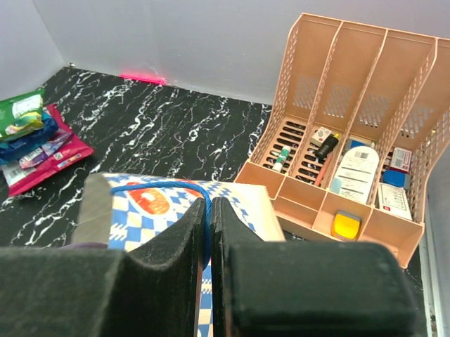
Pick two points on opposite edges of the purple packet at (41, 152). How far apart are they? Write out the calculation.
Physical size ≈ 12.7 cm
Edges: (21, 168), (68, 132)
Apparent size = sqrt((68 - 21)^2 + (168 - 132)^2) = 59 px
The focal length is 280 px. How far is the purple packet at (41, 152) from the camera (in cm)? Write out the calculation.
Depth = focal length * physical size / apparent size = 280 * 12.7 / 59 = 60.3 cm
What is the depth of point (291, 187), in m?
0.526
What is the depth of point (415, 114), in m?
0.580
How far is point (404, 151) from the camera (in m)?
0.639
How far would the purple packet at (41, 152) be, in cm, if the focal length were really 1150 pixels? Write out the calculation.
Depth = focal length * physical size / apparent size = 1150 * 12.7 / 59 = 247.5 cm
